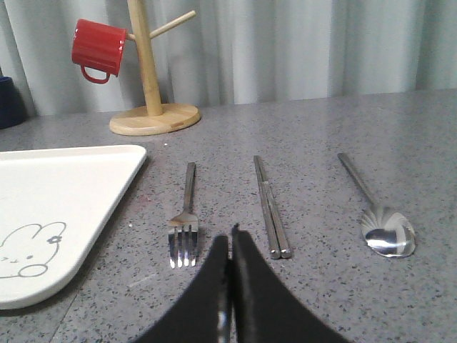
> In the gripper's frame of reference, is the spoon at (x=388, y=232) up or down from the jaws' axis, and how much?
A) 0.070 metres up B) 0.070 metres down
B)
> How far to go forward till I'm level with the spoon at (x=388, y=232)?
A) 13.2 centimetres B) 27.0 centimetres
A)
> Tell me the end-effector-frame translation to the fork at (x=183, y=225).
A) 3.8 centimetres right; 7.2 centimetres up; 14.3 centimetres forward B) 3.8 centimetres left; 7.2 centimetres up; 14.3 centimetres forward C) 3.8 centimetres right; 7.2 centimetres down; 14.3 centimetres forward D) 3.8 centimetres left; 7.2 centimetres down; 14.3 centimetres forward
D)
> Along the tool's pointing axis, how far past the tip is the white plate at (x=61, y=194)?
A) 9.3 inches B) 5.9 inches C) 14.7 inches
A)
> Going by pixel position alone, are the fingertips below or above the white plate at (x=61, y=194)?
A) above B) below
B)
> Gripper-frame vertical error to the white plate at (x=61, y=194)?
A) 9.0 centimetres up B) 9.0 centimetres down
B)
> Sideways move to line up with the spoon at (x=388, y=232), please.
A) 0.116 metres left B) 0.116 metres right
B)
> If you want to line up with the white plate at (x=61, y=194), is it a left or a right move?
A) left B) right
A)
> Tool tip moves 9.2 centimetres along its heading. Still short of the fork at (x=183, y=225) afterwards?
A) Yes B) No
A)
